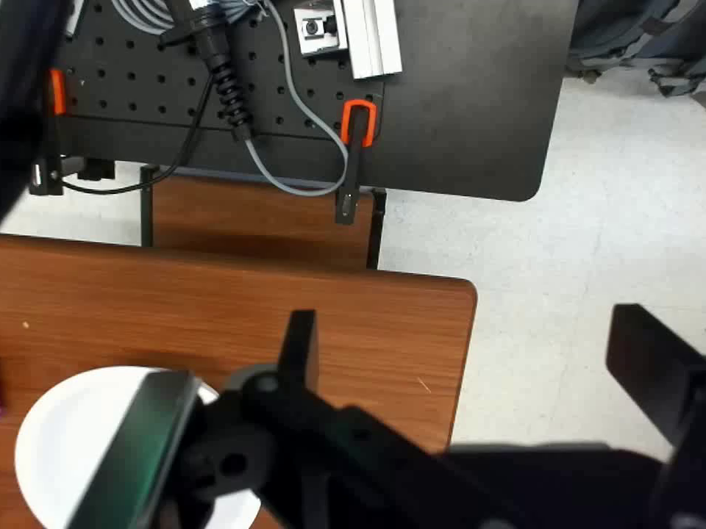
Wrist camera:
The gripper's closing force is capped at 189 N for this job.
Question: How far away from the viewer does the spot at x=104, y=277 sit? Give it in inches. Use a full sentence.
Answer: The spot at x=104, y=277 sits 18.9 in from the camera.

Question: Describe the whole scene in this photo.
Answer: A camera looks down past black gripper parts at a wooden table with a white dish on it. Behind it is a black table with a perforated panel, cables, orange-and-black clamps and metal pieces. The floor is pale, and some grey-blue fabric with straps is at the upper right.

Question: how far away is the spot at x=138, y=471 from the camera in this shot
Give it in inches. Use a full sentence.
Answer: The camera is separated from the spot at x=138, y=471 by 3.5 in.

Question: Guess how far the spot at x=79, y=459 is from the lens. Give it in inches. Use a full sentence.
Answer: The spot at x=79, y=459 has a depth from the camera of 20.1 in.

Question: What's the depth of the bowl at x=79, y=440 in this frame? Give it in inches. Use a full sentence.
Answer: The picture puts the bowl at x=79, y=440 at a depth of 20.0 in.

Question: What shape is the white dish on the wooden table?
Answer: Round

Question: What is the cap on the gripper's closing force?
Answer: The closing force is capped at 189 N.

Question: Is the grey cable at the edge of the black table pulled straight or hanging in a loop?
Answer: It is hanging in a loose loop.

